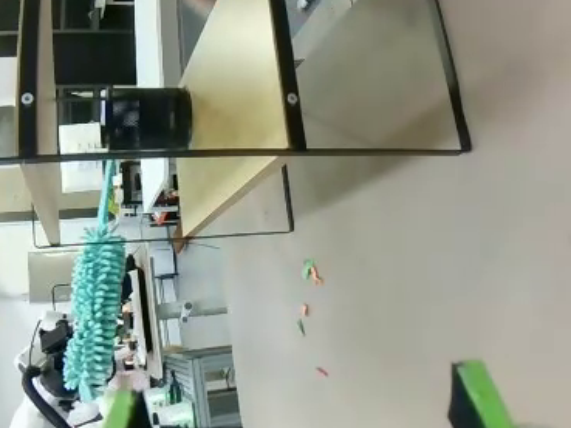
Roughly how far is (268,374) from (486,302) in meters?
0.590

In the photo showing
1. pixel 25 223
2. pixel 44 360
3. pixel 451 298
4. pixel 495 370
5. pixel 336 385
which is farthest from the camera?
pixel 25 223

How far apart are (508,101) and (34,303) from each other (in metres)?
6.537

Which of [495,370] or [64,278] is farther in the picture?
[64,278]

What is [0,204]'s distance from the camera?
6063mm

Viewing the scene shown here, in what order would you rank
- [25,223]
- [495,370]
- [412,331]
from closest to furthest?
1. [495,370]
2. [412,331]
3. [25,223]

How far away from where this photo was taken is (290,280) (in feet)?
2.742

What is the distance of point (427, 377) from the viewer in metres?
0.517

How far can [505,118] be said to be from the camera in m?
0.403

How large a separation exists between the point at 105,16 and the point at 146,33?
14.770 ft

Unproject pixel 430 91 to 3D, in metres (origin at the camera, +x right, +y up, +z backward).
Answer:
(0.133, 0.111, -0.489)

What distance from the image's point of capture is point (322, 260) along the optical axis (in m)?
0.724

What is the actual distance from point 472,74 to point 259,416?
79.3cm

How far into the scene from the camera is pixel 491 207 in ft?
1.399

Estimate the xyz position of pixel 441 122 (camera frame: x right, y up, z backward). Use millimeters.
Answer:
(139, 81, -480)

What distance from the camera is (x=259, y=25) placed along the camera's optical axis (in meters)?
0.420

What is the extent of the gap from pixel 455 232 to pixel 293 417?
0.509 metres

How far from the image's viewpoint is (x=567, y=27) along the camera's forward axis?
33.5 cm

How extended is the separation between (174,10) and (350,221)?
1.573 metres

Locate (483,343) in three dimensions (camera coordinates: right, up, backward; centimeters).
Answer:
(16.6, -10.9, -44.0)

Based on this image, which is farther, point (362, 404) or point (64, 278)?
point (64, 278)

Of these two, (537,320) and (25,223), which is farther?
(25,223)

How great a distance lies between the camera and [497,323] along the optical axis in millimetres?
425
